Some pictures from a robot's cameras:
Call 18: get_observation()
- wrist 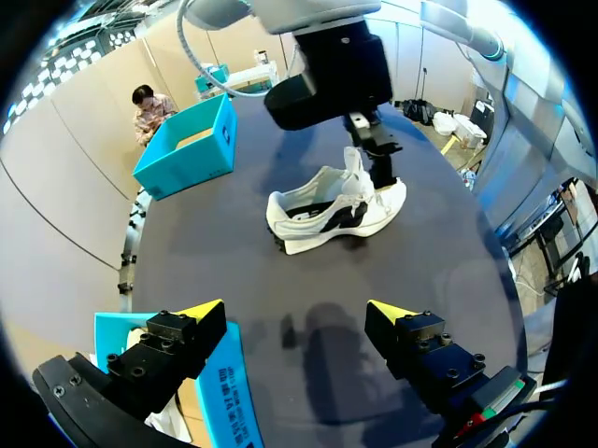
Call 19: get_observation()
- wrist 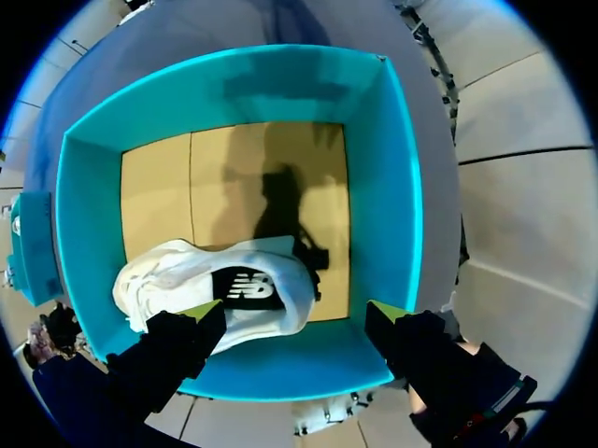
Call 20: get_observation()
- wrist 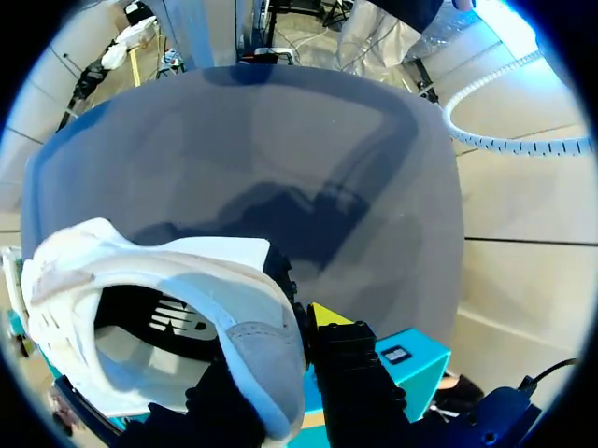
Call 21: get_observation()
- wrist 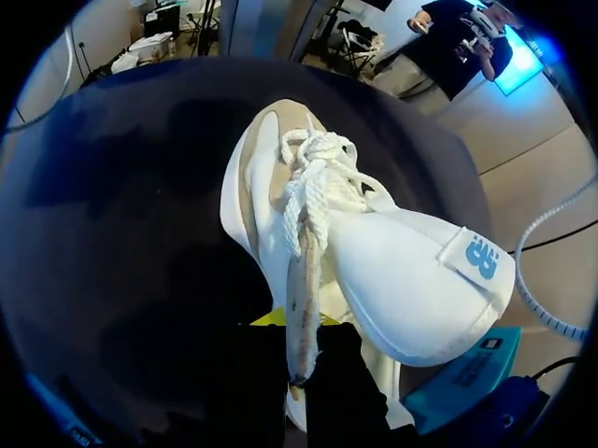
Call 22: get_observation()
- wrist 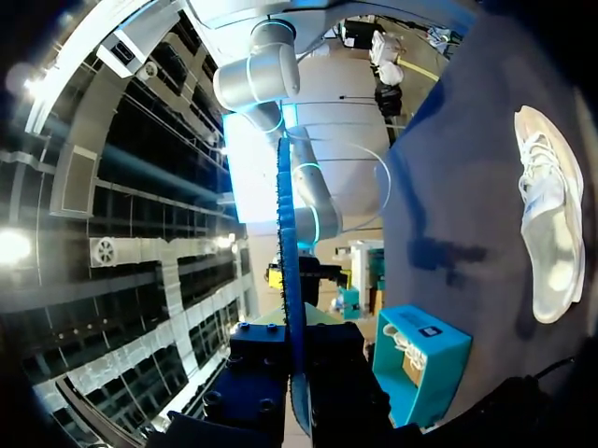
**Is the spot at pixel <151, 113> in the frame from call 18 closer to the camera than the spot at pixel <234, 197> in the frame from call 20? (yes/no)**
no

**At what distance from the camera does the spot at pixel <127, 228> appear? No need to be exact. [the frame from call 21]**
approximately 15 centimeters

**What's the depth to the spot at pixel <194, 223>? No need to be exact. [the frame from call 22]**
approximately 540 centimeters

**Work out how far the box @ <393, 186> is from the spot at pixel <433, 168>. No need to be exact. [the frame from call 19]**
approximately 20 centimeters

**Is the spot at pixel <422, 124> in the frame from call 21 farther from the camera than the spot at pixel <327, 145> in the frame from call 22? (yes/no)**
no

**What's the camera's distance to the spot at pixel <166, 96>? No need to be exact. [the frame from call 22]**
approximately 343 centimeters

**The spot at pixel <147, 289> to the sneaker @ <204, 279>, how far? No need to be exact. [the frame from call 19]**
approximately 7 centimeters

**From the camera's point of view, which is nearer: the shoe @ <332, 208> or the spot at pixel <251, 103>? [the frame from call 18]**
the shoe @ <332, 208>

